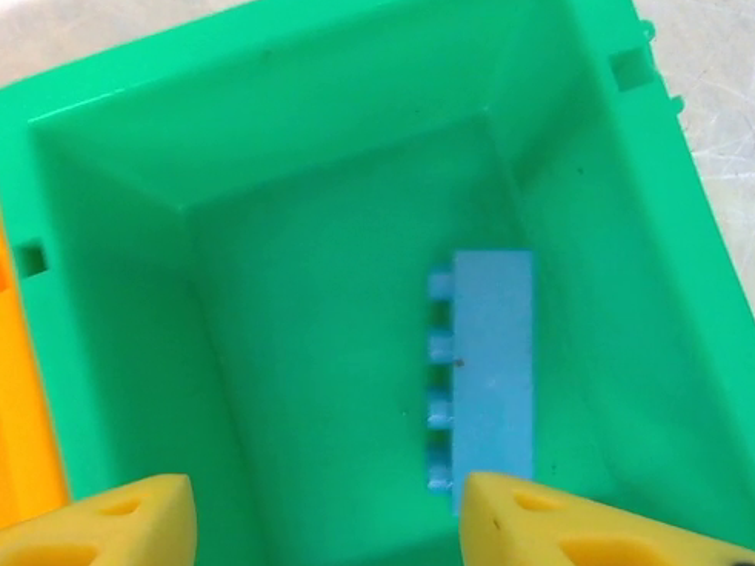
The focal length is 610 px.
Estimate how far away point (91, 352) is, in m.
0.112
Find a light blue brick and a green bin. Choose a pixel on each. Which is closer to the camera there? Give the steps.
Light blue brick: pixel (492, 368), depth ≈ 14.1 cm
Green bin: pixel (292, 45), depth ≈ 11.1 cm
Depths: 11.1 < 14.1
Answer: green bin
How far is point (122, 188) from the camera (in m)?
0.150
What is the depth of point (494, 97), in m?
0.163
